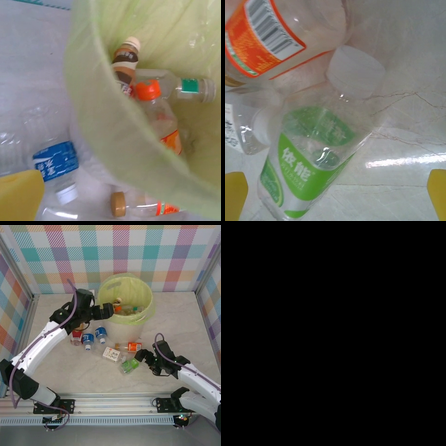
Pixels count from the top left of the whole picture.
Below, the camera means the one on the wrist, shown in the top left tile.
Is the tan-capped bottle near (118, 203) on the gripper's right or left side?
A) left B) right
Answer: A)
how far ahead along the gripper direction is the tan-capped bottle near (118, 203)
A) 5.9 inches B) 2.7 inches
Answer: A)
